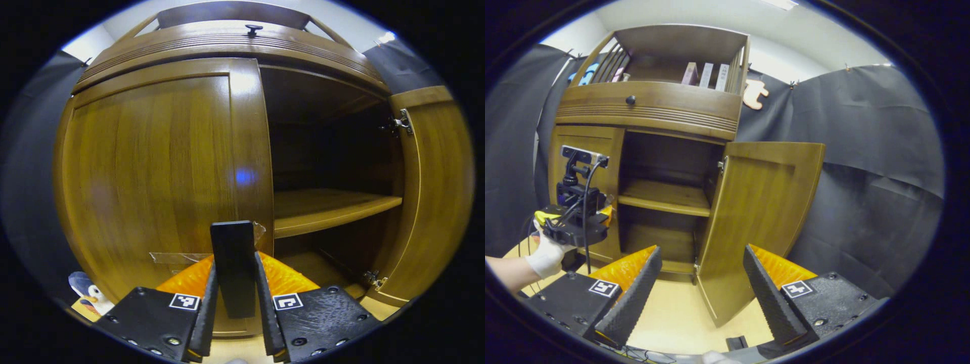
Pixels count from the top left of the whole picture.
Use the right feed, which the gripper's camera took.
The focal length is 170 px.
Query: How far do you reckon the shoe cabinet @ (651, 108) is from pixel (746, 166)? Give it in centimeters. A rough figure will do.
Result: around 29 centimeters
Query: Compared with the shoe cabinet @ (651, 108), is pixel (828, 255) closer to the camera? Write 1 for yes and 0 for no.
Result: 0
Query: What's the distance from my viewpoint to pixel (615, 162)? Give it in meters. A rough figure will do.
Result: around 0.34 meters
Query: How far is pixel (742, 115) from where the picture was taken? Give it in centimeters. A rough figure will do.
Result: around 95 centimeters
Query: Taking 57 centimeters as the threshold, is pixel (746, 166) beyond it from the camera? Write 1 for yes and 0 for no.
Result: 0
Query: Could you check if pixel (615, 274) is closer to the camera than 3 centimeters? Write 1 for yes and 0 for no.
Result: 0
